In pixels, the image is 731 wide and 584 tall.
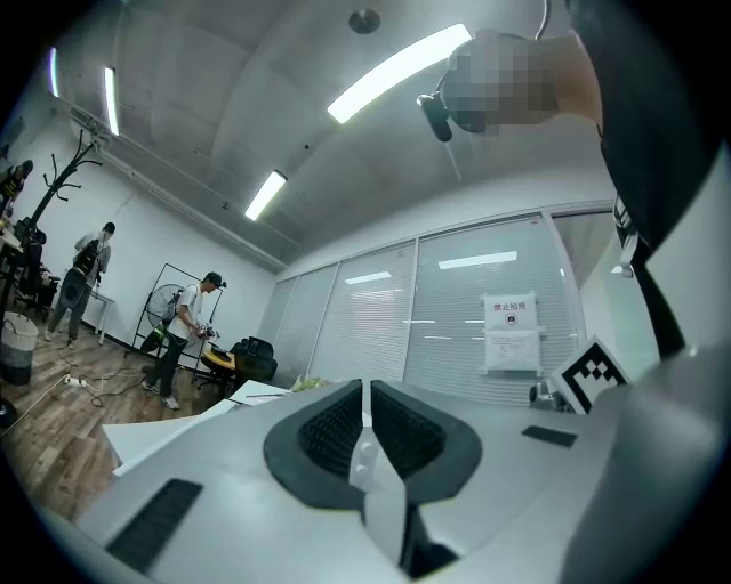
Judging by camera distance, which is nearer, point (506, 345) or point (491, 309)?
point (506, 345)

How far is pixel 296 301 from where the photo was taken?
110.75 inches

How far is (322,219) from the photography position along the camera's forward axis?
349.4cm

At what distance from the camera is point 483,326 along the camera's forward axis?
1007 mm

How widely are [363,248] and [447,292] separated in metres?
1.250

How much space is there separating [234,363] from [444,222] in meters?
2.854

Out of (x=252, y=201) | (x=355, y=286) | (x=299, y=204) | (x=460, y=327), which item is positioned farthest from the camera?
(x=299, y=204)

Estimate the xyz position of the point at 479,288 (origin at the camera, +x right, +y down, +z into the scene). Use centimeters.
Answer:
(82.3, -3.4, 112.1)

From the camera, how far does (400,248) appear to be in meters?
1.753

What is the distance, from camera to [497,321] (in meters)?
0.963

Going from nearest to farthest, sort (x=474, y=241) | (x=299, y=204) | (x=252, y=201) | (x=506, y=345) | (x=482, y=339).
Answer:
(x=506, y=345) < (x=482, y=339) < (x=474, y=241) < (x=252, y=201) < (x=299, y=204)

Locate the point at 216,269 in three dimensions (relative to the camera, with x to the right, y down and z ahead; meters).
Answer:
(-3.244, -0.502, 3.044)

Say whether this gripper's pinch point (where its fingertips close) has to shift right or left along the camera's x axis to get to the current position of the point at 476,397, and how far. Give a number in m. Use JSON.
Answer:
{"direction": "right", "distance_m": 0.681}

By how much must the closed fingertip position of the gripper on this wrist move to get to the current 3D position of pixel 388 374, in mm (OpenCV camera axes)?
(176, 602, 1181)

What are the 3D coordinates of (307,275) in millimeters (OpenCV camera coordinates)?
(-1009, -302, 2906)

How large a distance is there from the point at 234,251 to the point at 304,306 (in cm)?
253.6

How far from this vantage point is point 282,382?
2196mm

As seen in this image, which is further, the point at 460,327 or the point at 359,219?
the point at 359,219

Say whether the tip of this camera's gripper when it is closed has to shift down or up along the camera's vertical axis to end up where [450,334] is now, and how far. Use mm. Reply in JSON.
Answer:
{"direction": "down", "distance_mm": 246}

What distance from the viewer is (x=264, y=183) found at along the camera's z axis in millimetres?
1904

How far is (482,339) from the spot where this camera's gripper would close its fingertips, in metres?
1.184

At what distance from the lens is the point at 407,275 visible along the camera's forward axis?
156.5 cm

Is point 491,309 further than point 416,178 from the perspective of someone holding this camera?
No

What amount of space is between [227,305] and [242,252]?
1.280m

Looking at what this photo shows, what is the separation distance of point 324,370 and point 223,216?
3903 millimetres

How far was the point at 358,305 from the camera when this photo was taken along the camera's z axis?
1.823 m

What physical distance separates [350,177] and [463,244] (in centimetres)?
217.3
